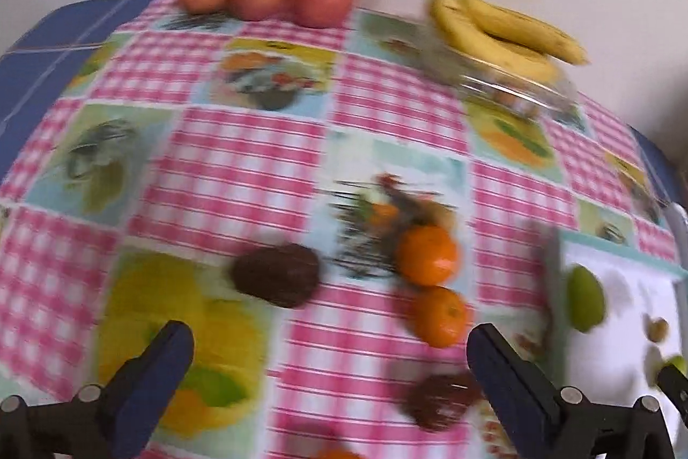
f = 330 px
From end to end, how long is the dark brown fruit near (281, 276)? 4.8 centimeters
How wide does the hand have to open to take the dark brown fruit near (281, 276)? 3.2 centimeters
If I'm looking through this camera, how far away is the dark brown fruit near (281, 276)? 17.2 centimeters
